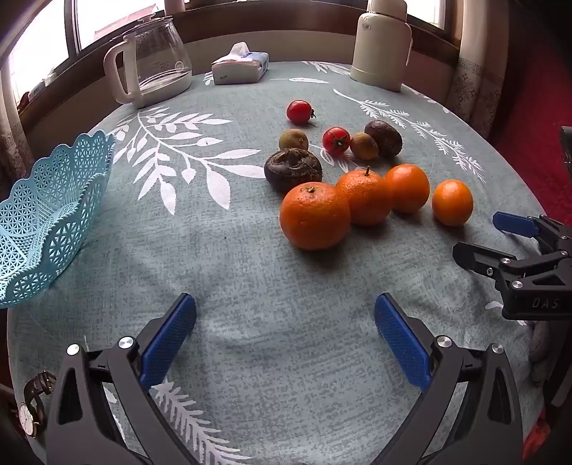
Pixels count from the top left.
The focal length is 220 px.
(1) Need depth of pixel (283, 409) from the camera. Reply in plain English.
Solution: Around 8.1 cm.
(2) What's the distance to pixel (104, 249) from the camera position? Reply in plain English.
Solution: It's roughly 12.6 cm from the lens.
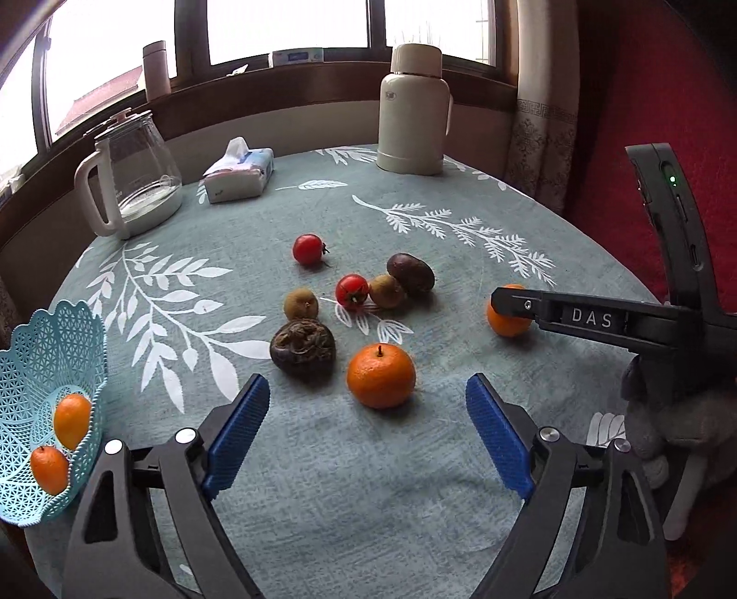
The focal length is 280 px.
(3) Need depth of pixel (384, 207) from the camera. Reply in plain English.
Solution: Around 34.3 cm.
(4) What's the distance to pixel (445, 227) from the camera position? Reply in plain English.
Solution: It's roughly 31.3 cm from the lens.
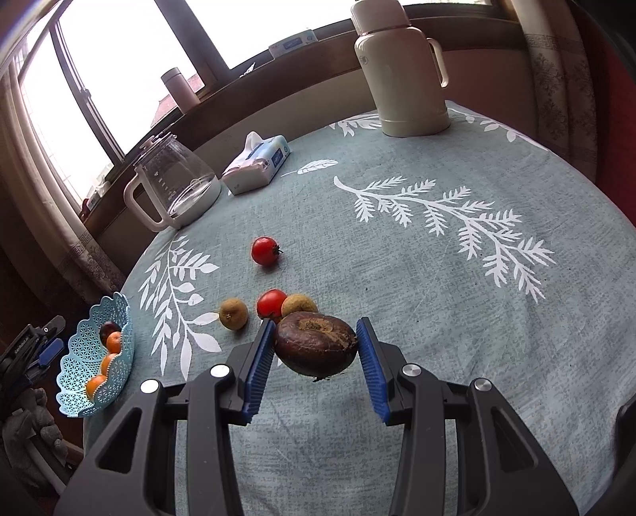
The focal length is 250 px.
(5) Need depth of pixel (197, 224) from the camera. Reply in plain English.
Solution: Around 43.0 cm.
(6) What's the distance to pixel (441, 337) from the camera position? Reply in plain English.
Solution: It's roughly 13.3 cm from the lens.
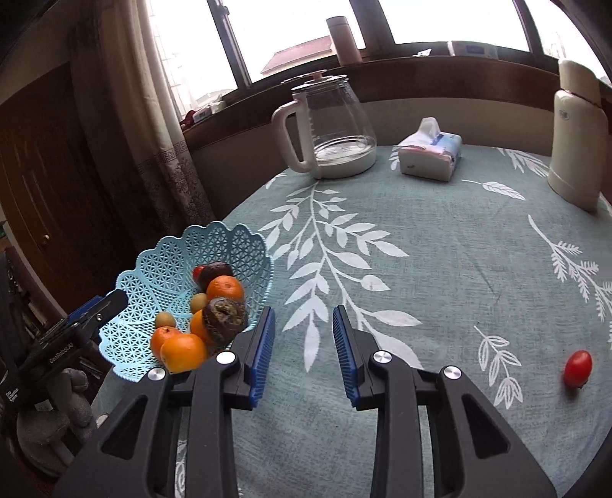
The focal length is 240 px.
(7) Need depth of pixel (448, 142) from the camera. Reply in plain English.
Solution: Around 31.5 cm.
(8) What's the distance to pixel (201, 160) from the camera position? Reply in plain English.
Solution: It's roughly 92.1 cm from the lens.
